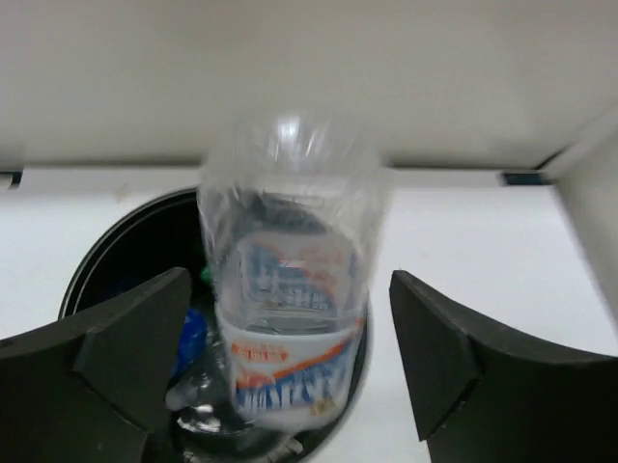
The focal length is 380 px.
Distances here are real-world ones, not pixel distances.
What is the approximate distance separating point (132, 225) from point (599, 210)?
81.9cm

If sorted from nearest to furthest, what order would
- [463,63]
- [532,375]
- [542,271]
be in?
[532,375] → [463,63] → [542,271]

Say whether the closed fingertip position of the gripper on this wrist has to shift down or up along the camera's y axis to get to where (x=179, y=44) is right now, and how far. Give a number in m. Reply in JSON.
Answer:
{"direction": "up", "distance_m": 0.237}

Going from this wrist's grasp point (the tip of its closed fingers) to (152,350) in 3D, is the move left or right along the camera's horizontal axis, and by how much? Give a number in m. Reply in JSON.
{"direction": "left", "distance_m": 0.040}

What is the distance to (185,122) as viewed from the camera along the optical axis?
21.82 inches

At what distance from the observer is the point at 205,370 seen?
48.4cm

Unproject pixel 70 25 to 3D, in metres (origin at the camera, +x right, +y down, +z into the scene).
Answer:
(-0.247, -0.224, 0.401)

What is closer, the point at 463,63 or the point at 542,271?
the point at 463,63

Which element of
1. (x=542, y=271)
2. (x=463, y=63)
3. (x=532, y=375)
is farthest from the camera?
(x=542, y=271)

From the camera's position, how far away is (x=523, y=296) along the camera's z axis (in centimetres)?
65.7

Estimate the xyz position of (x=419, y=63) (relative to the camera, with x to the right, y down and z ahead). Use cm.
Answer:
(15.7, -22.9, 50.1)

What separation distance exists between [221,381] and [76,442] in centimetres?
43.3

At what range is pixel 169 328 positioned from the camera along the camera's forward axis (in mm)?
128

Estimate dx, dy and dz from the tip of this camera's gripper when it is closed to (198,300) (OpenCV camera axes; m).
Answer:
(-0.124, 0.065, 0.324)

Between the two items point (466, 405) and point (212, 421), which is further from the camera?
point (212, 421)

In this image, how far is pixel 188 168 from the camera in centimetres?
65.8

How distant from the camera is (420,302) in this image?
0.11m

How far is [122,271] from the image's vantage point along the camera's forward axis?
333 millimetres

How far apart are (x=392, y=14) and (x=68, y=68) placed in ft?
1.27

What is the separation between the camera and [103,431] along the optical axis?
87 mm

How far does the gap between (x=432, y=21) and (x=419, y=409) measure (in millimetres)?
465

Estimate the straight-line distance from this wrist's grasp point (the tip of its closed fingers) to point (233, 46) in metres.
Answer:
0.39

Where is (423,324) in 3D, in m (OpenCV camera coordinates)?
(0.035, 0.026, 0.109)

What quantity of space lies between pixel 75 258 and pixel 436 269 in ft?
1.89

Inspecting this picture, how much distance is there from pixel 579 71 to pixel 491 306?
1.247 feet

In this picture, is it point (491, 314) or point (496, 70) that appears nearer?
point (496, 70)

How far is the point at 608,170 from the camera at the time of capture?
69.8 centimetres
